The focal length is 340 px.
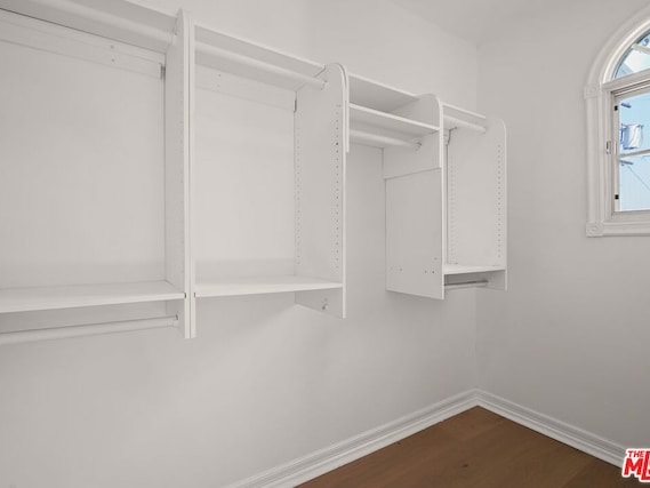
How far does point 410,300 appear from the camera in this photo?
2.28 m

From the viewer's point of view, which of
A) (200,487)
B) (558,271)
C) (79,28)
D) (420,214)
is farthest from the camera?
(558,271)

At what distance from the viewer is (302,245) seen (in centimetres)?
167

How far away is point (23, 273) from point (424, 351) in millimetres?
2203

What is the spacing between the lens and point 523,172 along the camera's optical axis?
8.01ft

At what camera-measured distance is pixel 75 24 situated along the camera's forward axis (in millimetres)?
1164

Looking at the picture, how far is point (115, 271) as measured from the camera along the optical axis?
1.29m

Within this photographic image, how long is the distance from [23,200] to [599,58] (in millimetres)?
2968

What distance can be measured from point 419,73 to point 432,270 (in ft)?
4.55

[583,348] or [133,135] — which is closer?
[133,135]

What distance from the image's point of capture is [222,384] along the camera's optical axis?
5.09 ft

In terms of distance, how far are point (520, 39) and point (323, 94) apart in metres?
1.84

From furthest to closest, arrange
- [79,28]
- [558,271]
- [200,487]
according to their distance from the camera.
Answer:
1. [558,271]
2. [200,487]
3. [79,28]

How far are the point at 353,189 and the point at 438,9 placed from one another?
4.53ft

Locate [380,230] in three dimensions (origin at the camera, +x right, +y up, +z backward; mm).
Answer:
(341, 83, -2129)

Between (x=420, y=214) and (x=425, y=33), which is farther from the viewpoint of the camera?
(x=425, y=33)

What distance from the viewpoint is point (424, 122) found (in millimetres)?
1890

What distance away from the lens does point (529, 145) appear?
2.41 m

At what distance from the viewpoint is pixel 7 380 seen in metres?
1.12

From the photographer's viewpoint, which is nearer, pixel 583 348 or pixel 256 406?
pixel 256 406

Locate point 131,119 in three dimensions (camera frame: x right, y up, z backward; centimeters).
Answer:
(-76, 49, -133)

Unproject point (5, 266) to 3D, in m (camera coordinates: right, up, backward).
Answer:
(-1.07, -0.08, -1.10)

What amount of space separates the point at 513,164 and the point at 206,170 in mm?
2134
